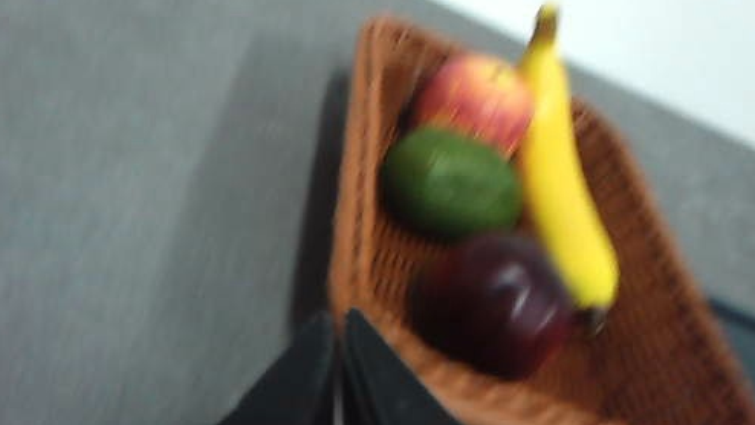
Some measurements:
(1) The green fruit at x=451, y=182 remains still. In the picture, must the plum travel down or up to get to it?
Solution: up
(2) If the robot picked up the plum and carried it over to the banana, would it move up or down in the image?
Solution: up
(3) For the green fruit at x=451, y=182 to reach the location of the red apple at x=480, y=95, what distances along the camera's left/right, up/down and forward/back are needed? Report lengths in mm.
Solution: right: 25 mm / up: 48 mm / forward: 49 mm
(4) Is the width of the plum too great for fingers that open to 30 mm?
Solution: yes
